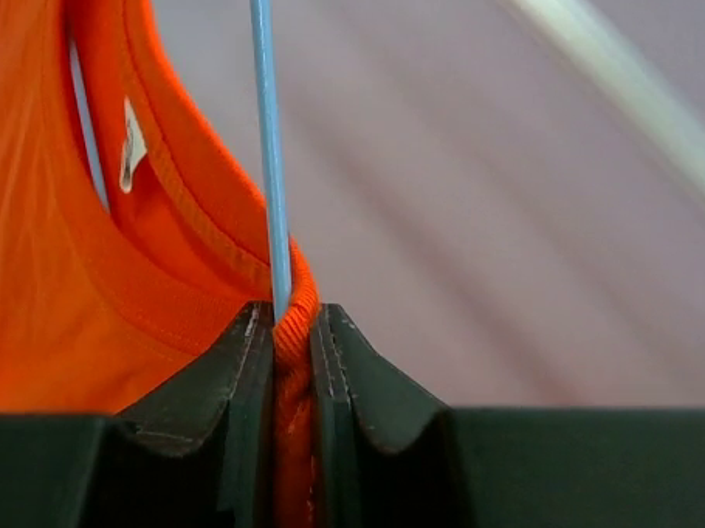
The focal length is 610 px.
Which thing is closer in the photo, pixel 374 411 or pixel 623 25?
pixel 374 411

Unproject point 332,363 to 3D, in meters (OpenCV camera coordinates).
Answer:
(-0.004, 0.016, 0.101)

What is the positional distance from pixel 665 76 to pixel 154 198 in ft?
1.469

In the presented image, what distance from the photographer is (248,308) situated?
13.2cm

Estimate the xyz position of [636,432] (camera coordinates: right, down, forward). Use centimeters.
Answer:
(1.5, 0.9, 3.5)

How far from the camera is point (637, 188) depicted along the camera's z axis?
0.520 metres

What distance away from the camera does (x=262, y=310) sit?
131 mm

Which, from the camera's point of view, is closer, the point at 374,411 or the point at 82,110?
the point at 374,411

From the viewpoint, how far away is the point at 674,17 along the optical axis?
0.469 m

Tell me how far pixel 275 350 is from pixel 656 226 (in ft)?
1.599

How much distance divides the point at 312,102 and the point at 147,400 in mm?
610

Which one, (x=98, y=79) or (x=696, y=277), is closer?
(x=98, y=79)

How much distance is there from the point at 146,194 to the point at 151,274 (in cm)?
2.3

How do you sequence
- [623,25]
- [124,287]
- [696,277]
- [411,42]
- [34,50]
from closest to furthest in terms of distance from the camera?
[124,287] < [34,50] < [623,25] < [696,277] < [411,42]

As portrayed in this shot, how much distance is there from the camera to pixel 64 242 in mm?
185

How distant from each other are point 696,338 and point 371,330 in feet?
1.039

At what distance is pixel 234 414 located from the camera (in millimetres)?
79

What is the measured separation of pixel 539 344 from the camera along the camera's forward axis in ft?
2.000

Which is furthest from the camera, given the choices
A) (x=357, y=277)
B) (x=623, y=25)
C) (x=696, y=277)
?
(x=357, y=277)

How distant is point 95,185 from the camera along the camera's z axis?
6.95 inches

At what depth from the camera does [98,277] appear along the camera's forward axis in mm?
176

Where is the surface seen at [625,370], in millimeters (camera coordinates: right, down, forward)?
(242, 95, 575)

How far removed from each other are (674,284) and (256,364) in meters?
0.514
